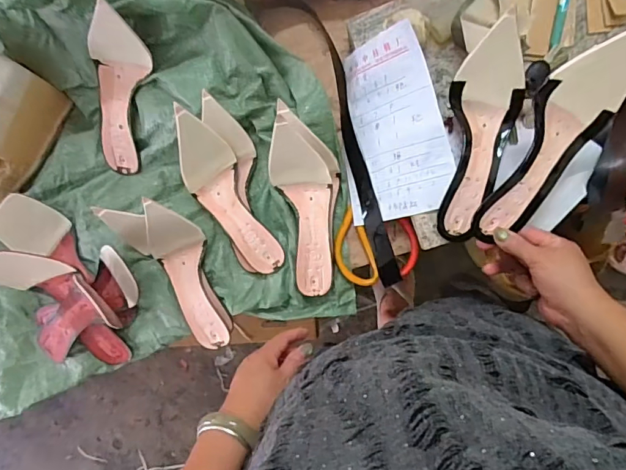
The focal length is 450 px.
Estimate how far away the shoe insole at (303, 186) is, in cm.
56.7
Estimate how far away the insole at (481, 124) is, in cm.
49.7
